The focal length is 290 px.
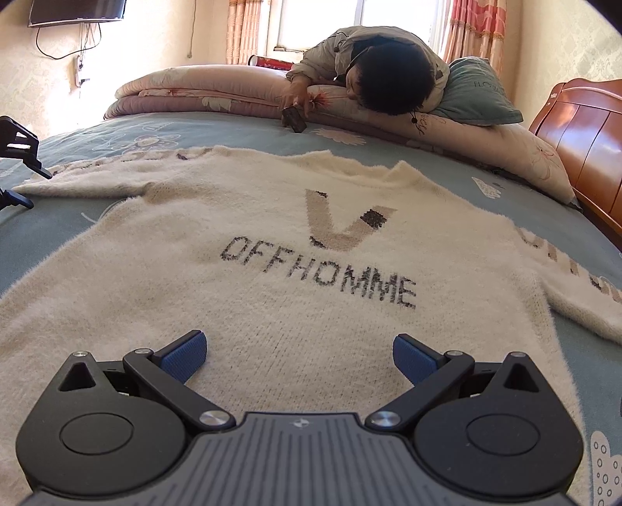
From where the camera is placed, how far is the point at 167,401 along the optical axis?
0.062 m

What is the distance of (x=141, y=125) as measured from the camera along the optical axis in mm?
692

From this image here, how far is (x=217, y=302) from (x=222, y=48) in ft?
9.492

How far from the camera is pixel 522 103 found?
1456 mm

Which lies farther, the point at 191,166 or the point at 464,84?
the point at 464,84

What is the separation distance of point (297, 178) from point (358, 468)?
1.188 feet

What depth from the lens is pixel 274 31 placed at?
197.4 centimetres

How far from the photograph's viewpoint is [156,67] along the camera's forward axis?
1660mm

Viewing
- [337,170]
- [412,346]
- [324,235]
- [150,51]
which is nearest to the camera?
[412,346]

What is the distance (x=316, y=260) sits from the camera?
231 mm

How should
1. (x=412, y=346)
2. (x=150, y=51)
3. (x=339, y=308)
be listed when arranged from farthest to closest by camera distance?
(x=150, y=51) > (x=339, y=308) > (x=412, y=346)

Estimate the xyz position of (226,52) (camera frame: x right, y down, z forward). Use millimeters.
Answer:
(-705, -1996, 2088)

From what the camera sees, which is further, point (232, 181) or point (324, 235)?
point (232, 181)

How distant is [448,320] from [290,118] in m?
0.672

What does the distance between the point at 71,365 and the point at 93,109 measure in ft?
6.664

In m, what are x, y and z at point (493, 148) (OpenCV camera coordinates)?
(0.578, -0.357, 0.681)

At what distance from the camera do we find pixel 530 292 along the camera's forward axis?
0.206m

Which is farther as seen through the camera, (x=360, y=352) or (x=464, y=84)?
(x=464, y=84)

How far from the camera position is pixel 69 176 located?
0.332 meters

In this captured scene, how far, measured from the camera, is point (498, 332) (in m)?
0.175

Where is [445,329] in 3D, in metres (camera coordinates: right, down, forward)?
(0.098, 0.042, 0.177)

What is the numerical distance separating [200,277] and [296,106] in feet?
2.270

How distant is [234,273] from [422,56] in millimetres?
719
